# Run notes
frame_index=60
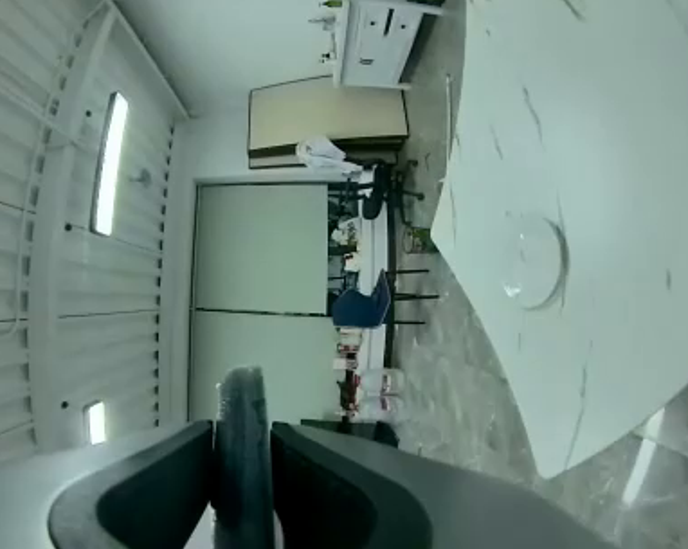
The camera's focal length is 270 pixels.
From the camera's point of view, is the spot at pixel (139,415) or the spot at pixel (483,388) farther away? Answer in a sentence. Of the spot at pixel (483,388) and the spot at pixel (139,415), the one sitting further away is the spot at pixel (139,415).
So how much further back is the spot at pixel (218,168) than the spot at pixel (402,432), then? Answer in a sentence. How much farther the spot at pixel (218,168) is than the spot at pixel (402,432) from the camera: 0.47 m.
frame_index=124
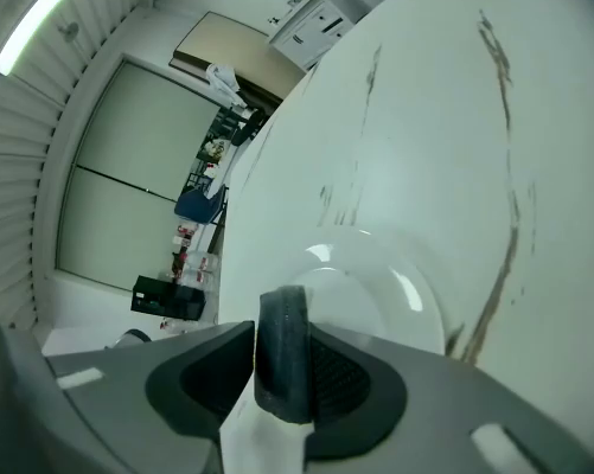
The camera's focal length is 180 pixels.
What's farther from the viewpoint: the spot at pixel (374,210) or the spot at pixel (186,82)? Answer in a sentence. Given the spot at pixel (374,210) and the spot at pixel (186,82), the farther one from the lens is the spot at pixel (186,82).
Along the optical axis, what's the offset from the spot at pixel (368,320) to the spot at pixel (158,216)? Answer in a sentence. In this image, the spot at pixel (158,216) is behind the spot at pixel (368,320) by roughly 2.32 m.
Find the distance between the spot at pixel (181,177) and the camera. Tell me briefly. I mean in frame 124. The spot at pixel (181,177) sits 2.48 m from the camera.
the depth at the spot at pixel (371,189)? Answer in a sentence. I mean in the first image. As far as I can tell, the spot at pixel (371,189) is 2.93 m from the camera.
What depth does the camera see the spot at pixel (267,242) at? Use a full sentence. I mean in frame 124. The camera's distance to the spot at pixel (267,242) comes out to 0.21 m.
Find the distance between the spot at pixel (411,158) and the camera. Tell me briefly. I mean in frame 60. The depth of the spot at pixel (411,158) is 2.93 m.
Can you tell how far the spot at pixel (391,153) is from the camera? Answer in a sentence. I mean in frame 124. The z-distance from the camera to the spot at pixel (391,153) is 0.12 m.
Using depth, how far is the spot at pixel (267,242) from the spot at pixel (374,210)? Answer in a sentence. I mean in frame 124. The straight-line distance between the spot at pixel (267,242) and the spot at pixel (374,210) is 0.13 m.
